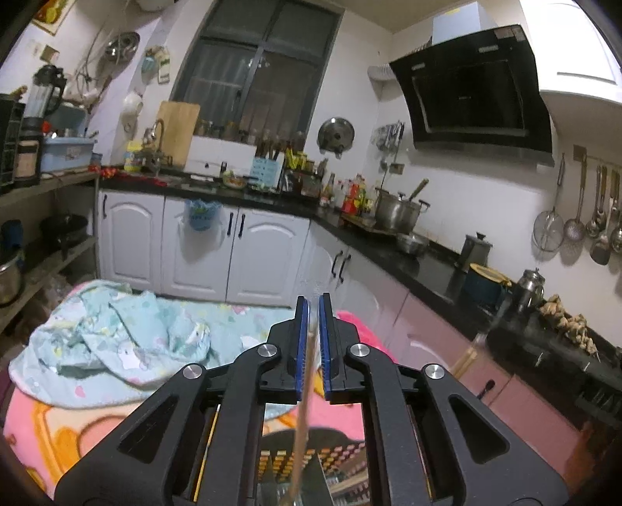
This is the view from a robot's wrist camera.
pixel column 413, row 120/pixel column 188, row 166 farther from lens: Pixel column 188, row 166.
viewer distance to pixel column 354, row 371: 2.8 inches.
pixel column 320, row 448 distance from viewpoint: 6.9 inches.
d(pixel column 361, row 448, pixel column 188, row 166): 71.9 inches.
distance camera to pixel column 418, row 85: 39.8 inches.
camera range to pixel column 361, row 448: 7.6 inches.
pixel column 420, row 62 depth estimate: 34.4 inches.
